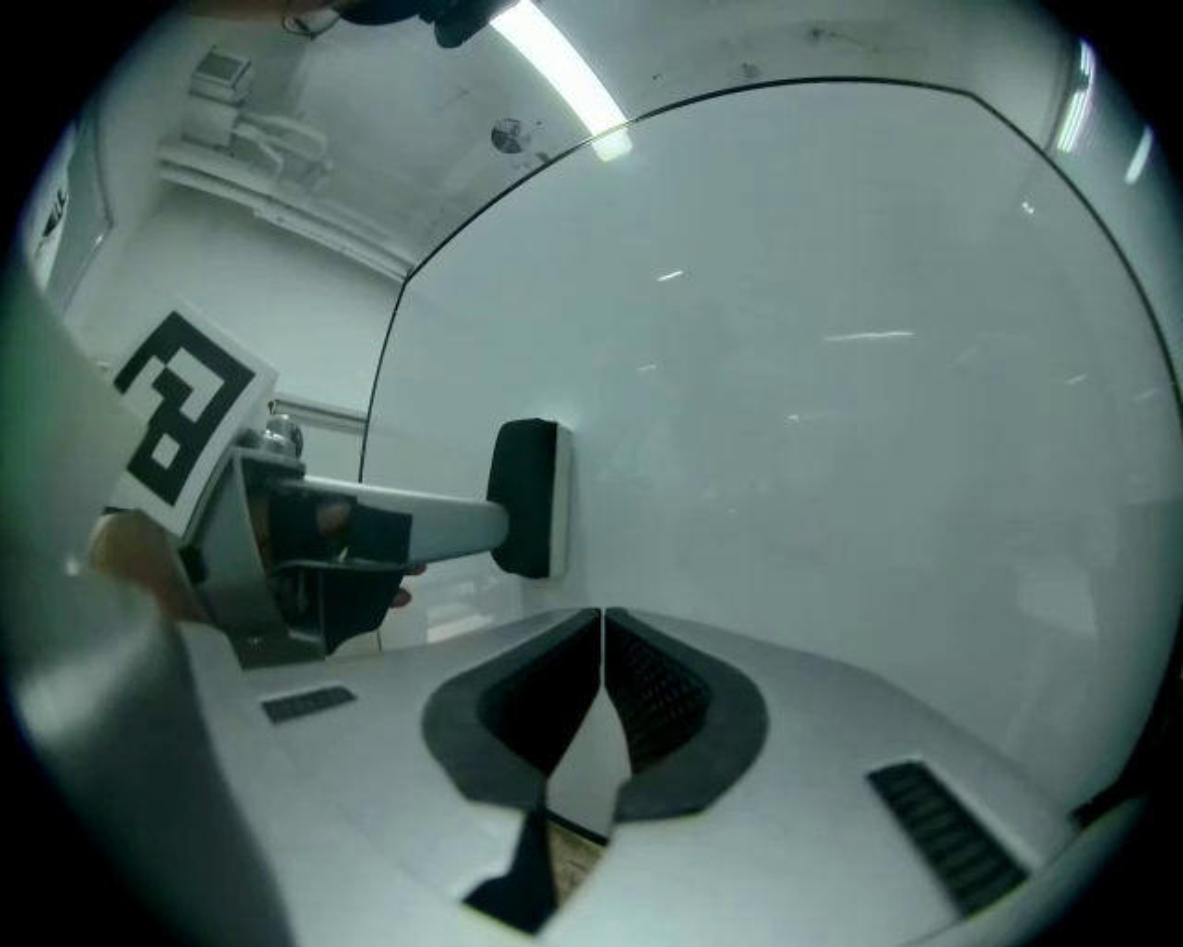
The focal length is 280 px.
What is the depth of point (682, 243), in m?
0.173
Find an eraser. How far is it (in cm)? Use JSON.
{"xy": [527, 502], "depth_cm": 17.5}
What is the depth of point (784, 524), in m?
0.125
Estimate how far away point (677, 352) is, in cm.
16.6
